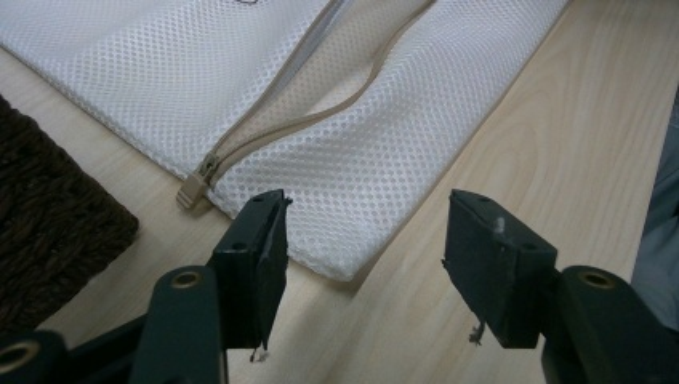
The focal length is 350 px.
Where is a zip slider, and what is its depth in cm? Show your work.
Pixel: (194, 188)
Edges: (181, 205), (217, 156)
Span in the image = sqrt((217 - 181)^2 + (205 - 156)^2) = 61 px
Actual span: about 2.7 cm
Depth = focal length * actual span / span in the image = 350 * 2.7 / 61 = 15.5 cm
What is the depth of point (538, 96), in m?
0.203
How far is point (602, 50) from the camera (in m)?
0.229
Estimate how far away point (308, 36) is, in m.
0.206
